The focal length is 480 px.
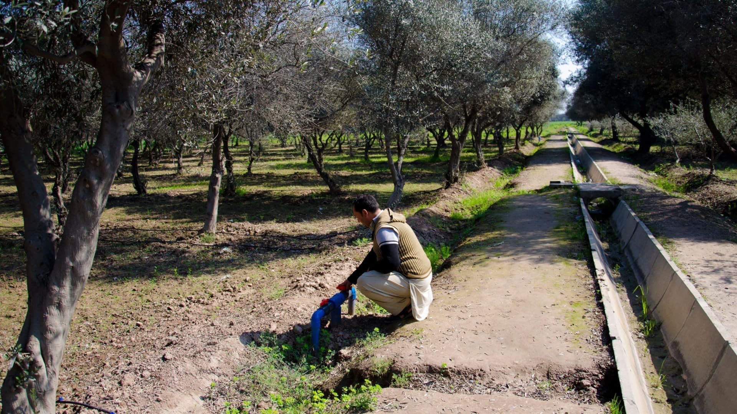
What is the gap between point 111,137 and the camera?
4.01 metres

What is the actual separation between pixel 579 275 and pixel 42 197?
22.7ft

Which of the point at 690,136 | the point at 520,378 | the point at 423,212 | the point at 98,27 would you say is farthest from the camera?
the point at 690,136

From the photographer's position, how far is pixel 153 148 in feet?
101

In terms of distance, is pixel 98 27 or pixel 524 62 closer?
pixel 98 27

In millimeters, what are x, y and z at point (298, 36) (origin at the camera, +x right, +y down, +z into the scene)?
(-1411, -3448, 9773)

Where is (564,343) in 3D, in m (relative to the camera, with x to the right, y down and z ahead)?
(2.01, 1.40, 4.95)

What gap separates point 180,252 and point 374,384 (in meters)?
6.75

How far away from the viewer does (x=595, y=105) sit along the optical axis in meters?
31.5

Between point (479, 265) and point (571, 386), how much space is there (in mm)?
3702

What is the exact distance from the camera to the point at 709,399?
4.62 meters

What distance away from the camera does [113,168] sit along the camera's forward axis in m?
4.05

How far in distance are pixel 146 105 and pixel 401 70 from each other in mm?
6858

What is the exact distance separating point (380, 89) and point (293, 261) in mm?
4825

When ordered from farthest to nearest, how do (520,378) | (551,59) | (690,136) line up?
1. (551,59)
2. (690,136)
3. (520,378)

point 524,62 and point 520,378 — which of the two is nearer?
point 520,378

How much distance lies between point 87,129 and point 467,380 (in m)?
11.3

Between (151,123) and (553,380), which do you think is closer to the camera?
(553,380)

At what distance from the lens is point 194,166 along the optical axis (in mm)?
31062

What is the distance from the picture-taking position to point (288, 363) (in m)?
5.20

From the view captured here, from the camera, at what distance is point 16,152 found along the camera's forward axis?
158 inches

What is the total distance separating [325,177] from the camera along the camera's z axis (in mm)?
17359

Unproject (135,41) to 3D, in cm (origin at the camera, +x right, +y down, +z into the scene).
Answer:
(-289, -205, 597)
